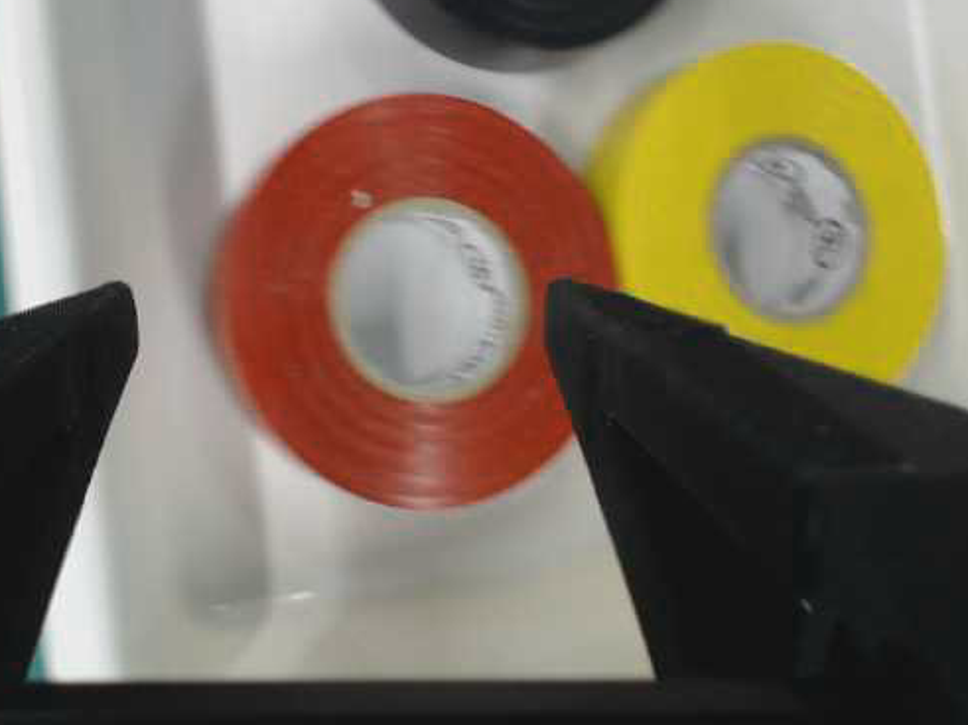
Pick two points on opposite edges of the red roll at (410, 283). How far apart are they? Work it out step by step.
Real size ≈ 7.2 cm
Opposite edges: (353, 490), (462, 99)
Size in pixels = sqrt((462 - 353)^2 + (490 - 99)^2) = 406 px
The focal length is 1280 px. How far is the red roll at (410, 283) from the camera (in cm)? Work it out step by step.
Depth = focal length * real size / size in pixels = 1280 * 7.2 / 406 = 22.7 cm
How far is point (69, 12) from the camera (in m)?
0.214
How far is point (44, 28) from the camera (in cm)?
19.3
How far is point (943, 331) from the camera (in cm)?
27.7
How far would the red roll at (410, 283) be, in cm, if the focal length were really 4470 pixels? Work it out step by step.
Depth = focal length * real size / size in pixels = 4470 * 7.2 / 406 = 79.3 cm
